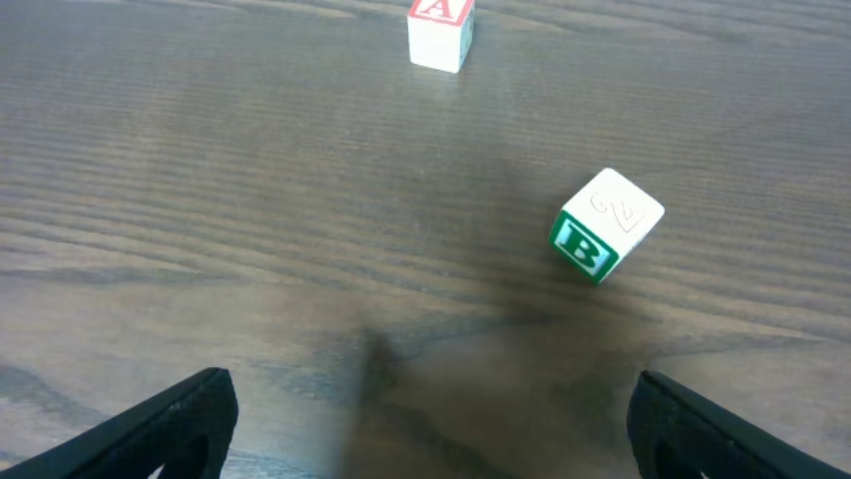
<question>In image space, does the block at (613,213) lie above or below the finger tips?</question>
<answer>The block at (613,213) appears above the finger tips in the photo.</answer>
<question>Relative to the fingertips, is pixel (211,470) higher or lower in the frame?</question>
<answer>Pixel (211,470) is lower in the frame.</answer>
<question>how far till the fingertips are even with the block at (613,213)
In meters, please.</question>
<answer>0.089 meters from the fingertips.</answer>
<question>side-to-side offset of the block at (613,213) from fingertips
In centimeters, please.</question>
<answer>7.5 centimeters right.</answer>
